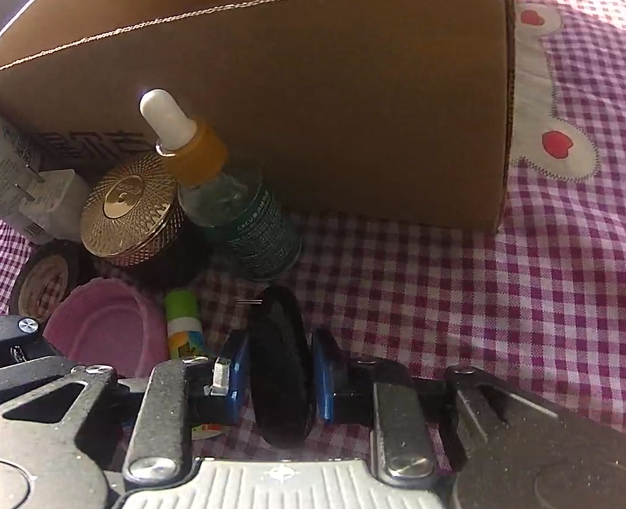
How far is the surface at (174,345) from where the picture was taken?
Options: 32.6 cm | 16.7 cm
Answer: 16.7 cm
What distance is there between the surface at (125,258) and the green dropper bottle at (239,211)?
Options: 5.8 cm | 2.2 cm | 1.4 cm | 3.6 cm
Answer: 5.8 cm
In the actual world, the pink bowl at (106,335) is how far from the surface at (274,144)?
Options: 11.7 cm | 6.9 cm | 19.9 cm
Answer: 11.7 cm
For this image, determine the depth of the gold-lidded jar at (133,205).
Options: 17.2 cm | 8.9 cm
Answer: 17.2 cm
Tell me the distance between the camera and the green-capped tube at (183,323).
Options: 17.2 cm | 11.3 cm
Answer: 17.2 cm
